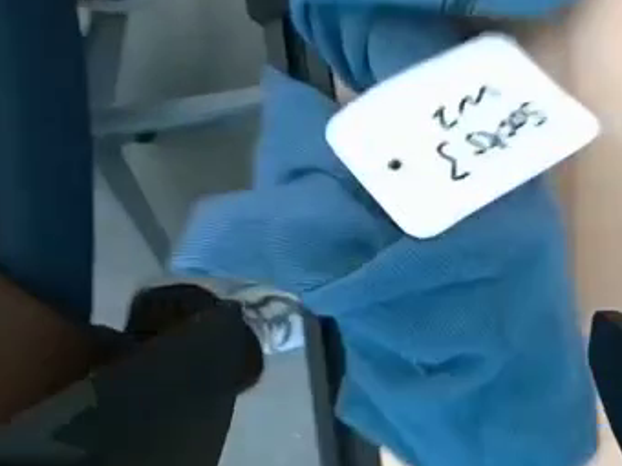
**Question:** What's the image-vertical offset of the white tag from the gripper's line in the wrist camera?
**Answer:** 3.2 cm up

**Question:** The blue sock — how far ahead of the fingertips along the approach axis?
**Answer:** about 0.8 cm

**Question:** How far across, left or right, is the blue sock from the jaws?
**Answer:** 0.7 cm right

